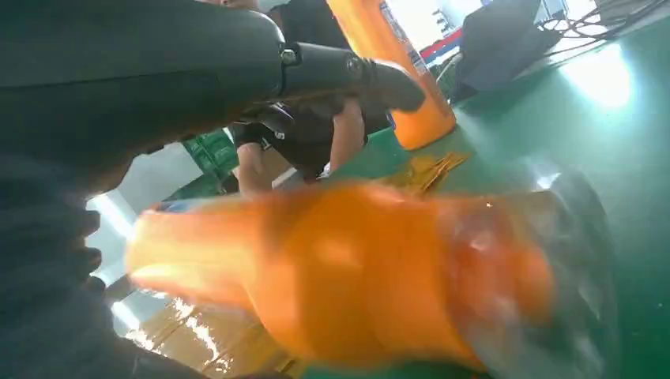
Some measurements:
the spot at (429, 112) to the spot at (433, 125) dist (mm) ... 18
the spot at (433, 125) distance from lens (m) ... 0.434
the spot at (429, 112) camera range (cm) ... 43.1
